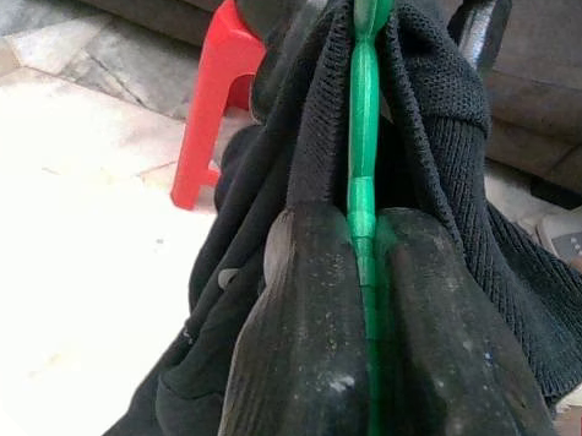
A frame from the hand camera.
Can you measure the point at (525,292) to the point at (359,206) in centimeters?
=> 4.9 cm.
What distance separates the point at (406,315) from the camera in centimeters?
=> 6.3 cm.
The point at (230,199) or the point at (72,136), farther from camera?
=> The point at (72,136).
What's the depth to the point at (359,206) in centimeters?
=> 9.7 cm.
